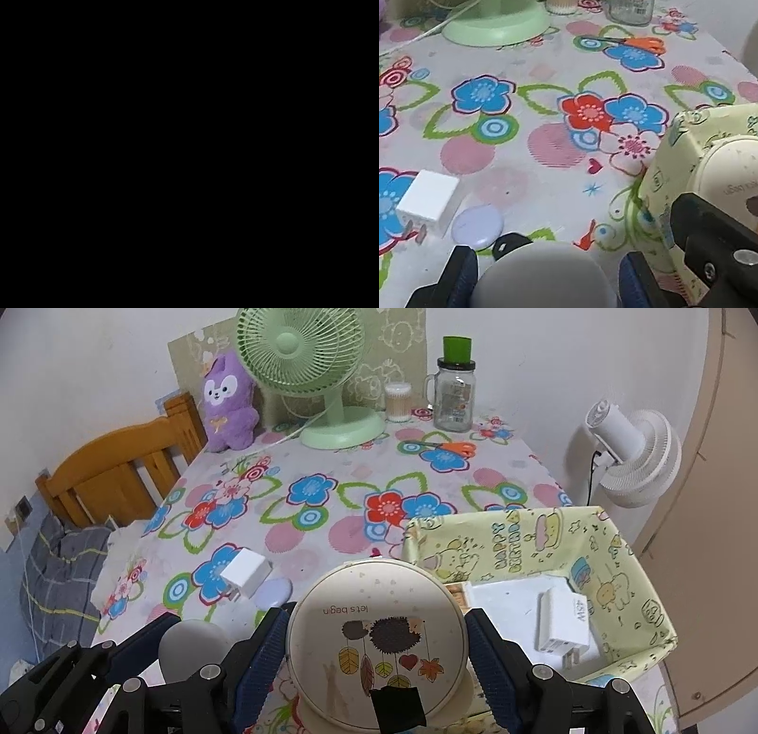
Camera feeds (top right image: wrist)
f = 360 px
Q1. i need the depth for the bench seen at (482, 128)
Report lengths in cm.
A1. 36.5 cm

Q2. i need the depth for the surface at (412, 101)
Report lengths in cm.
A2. 39.5 cm

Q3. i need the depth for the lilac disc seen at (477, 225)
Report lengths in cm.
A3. 27.2 cm

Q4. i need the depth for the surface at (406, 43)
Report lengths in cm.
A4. 50.1 cm

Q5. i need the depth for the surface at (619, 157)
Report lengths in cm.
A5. 34.5 cm

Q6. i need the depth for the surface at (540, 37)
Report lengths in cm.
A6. 52.1 cm

